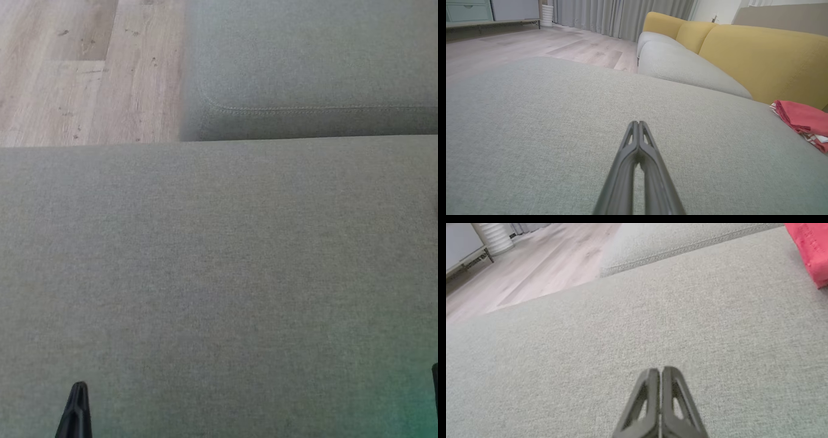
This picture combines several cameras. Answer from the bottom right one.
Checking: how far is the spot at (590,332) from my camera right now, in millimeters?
~326 mm
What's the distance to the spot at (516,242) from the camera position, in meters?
~3.608 m
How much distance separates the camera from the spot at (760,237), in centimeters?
~41.1 cm
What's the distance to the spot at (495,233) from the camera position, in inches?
~128.2 in
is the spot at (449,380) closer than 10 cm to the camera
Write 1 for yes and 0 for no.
0
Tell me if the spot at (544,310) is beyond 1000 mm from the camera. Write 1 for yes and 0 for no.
0
